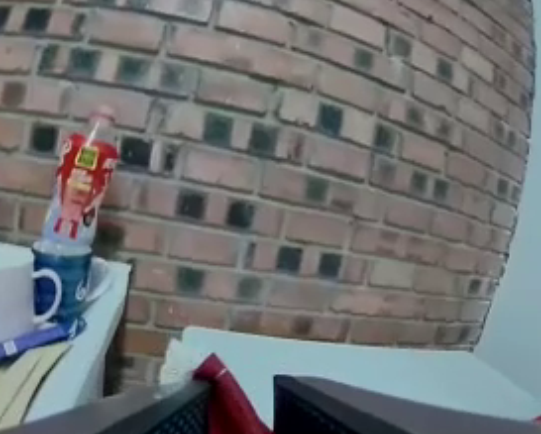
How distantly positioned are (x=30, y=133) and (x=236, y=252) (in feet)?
1.201

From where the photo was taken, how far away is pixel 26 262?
0.238 metres

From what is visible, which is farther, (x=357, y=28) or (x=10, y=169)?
(x=357, y=28)

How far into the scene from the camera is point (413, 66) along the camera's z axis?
521 mm

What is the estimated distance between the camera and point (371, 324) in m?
0.567

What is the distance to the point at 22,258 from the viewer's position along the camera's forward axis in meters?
0.244

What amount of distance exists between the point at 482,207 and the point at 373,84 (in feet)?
1.242

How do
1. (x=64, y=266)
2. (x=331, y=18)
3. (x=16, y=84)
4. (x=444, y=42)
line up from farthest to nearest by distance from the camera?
(x=444, y=42) → (x=331, y=18) → (x=16, y=84) → (x=64, y=266)

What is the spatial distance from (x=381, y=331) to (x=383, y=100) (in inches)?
17.52

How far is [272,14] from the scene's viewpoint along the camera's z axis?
43.5cm

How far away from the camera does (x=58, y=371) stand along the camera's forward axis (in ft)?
0.643

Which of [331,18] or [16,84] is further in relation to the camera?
[331,18]

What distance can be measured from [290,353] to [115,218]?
1.099ft

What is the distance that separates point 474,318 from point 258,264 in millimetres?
591

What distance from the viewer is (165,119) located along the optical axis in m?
0.411

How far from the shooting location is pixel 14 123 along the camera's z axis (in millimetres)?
343

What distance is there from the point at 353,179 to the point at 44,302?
0.485 metres

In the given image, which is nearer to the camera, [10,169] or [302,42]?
[10,169]

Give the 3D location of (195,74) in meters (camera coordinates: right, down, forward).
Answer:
(-0.107, -0.213, 0.415)

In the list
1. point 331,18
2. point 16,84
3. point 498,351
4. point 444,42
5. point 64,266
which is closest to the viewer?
point 64,266

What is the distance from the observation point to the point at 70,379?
0.631 ft

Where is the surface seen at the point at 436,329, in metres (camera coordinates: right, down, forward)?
(0.388, 0.253, 0.629)

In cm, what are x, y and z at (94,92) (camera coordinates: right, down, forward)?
(-25.0, -18.6, 37.5)
